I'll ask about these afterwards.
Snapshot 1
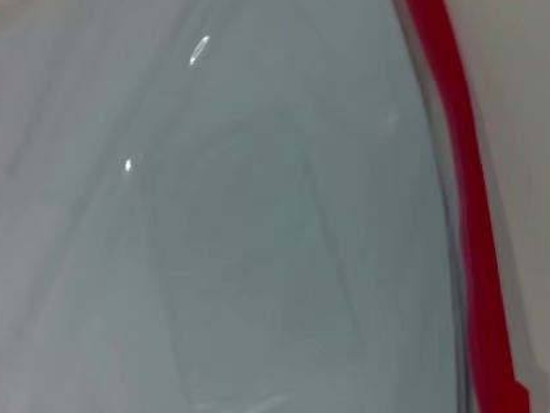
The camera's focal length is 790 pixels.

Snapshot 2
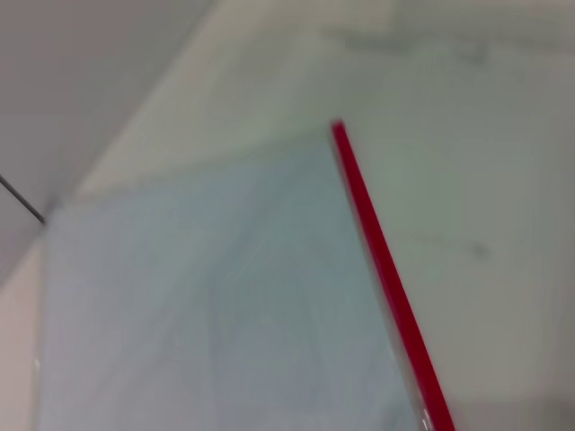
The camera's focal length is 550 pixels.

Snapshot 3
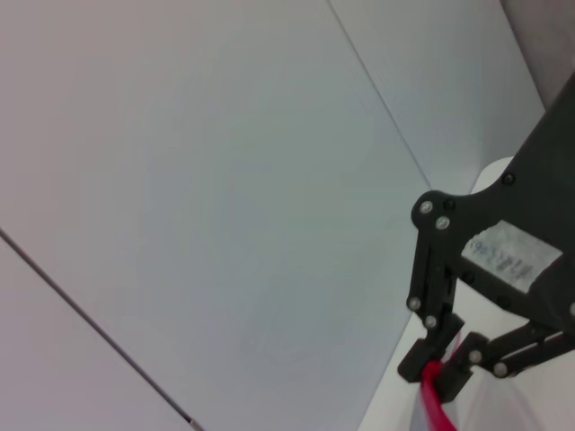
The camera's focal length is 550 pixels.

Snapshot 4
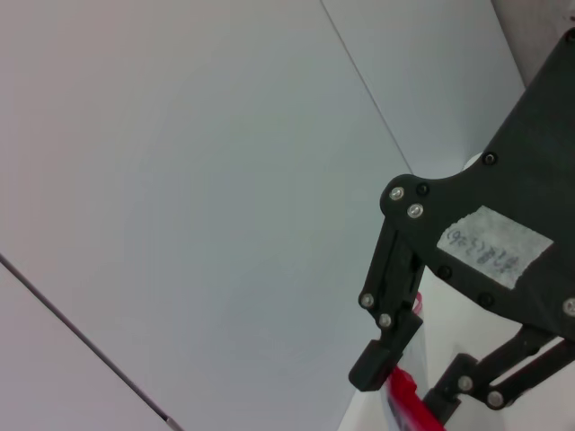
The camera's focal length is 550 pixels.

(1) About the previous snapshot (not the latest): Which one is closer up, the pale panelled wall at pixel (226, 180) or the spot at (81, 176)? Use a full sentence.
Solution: From the camera's viewpoint, the closer of the pale panelled wall at pixel (226, 180) and the spot at (81, 176) is the spot at (81, 176).
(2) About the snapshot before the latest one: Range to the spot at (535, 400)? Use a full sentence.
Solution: The estimated depth of the spot at (535, 400) from the camera is 0.445 meters.
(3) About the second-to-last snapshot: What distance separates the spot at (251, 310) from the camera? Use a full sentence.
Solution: The spot at (251, 310) appears at a camera distance of 0.443 meters.
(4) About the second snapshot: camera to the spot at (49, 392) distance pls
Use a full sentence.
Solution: Looking through the camera, the spot at (49, 392) is about 0.340 meters away.
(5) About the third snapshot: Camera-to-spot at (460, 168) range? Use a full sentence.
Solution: The camera is separated from the spot at (460, 168) by 0.705 meters.
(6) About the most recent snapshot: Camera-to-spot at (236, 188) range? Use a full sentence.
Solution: The estimated depth of the spot at (236, 188) from the camera is 0.446 meters.
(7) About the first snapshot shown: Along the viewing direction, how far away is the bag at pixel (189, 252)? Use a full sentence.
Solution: As far as I can tell, the bag at pixel (189, 252) is 0.269 meters from the camera.
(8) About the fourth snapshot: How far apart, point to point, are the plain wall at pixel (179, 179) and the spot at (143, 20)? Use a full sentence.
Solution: The Euclidean distance from the plain wall at pixel (179, 179) to the spot at (143, 20) measures 0.117 meters.
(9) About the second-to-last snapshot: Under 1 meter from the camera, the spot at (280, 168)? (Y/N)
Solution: Y.
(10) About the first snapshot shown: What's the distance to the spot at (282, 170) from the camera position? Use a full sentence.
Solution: The depth of the spot at (282, 170) is 0.263 meters.
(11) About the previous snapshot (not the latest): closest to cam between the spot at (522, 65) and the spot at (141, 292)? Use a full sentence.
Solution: Between the spot at (522, 65) and the spot at (141, 292), the one more in the foreground is the spot at (141, 292).
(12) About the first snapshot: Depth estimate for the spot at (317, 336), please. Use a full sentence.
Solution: The picture puts the spot at (317, 336) at a depth of 0.244 meters.
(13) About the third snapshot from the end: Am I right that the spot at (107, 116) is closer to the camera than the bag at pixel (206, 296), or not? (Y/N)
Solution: N.
